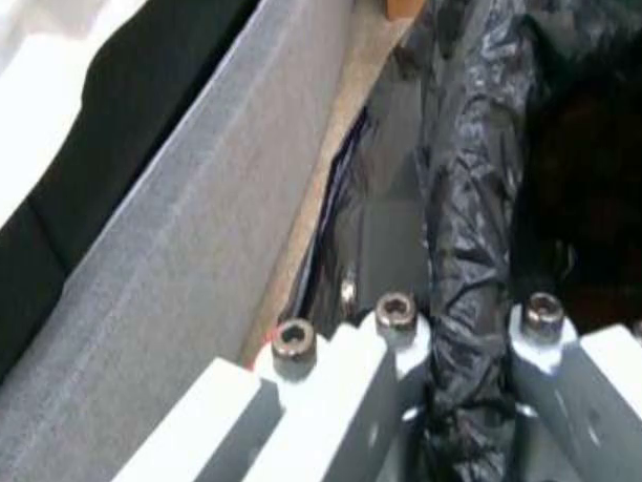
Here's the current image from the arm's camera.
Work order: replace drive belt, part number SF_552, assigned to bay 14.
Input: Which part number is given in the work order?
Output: The part number is SF_552.
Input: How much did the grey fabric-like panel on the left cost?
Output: I can't tell what the panel cost from a photo.
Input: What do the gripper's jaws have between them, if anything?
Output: A bunched-up part of some shiny black plastic is between the jaws.
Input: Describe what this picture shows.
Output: A close-up of white gripper parts with metal bolts around crumpled shiny black plastic, with a grey panel and a strip of tan floor to the left.
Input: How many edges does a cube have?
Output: Twelve edges
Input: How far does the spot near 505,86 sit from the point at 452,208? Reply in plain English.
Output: The distance separating the point at 452,208 and the spot near 505,86 is roughly 2.6 cm.
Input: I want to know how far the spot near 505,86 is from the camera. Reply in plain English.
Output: In this image, the depth of the spot near 505,86 is roughly 11.1 cm.
